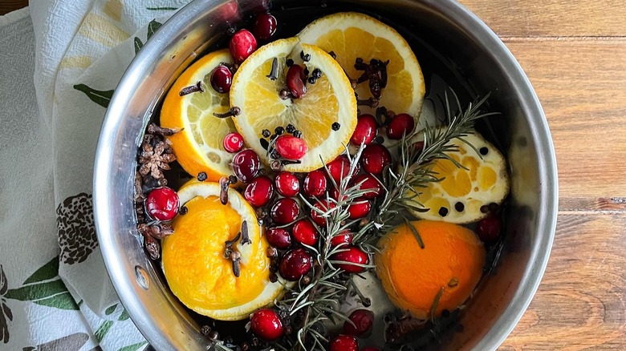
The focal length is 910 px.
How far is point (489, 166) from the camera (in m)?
0.505
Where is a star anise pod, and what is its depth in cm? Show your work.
Location: (155, 159)
Edge pixels: (144, 175), (167, 140)
Size in pixels = √((167 − 144)² + (175 − 140)²) = 42 px
Physical size ≈ 2.3 cm
Depth = focal length × physical size ÷ size in pixels = 910 × 2.3 ÷ 42 = 49.8 cm
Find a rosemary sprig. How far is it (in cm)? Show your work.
Location: (420, 167)
Edge pixels: (362, 241), (487, 94)
Size in pixels = √((487 − 362)² + (241 − 94)²) = 193 px
Physical size ≈ 10.5 cm
Depth = focal length × physical size ÷ size in pixels = 910 × 10.5 ÷ 193 = 49.5 cm
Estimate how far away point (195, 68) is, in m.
0.501
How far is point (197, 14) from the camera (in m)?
0.472
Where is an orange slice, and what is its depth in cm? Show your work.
Location: (294, 110)
Edge pixels: (240, 66), (349, 139)
Size in pixels = √((349 − 240)² + (139 − 66)²) = 131 px
Physical size ≈ 7.2 cm
Depth = focal length × physical size ÷ size in pixels = 910 × 7.2 ÷ 131 = 50.0 cm
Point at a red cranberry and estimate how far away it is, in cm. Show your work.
Location: (351, 259)
Edge pixels: (332, 257), (367, 260)
Size in pixels = √((367 − 332)² + (260 − 257)²) = 35 px
Physical size ≈ 1.9 cm
Depth = focal length × physical size ÷ size in pixels = 910 × 1.9 ÷ 35 = 49.4 cm
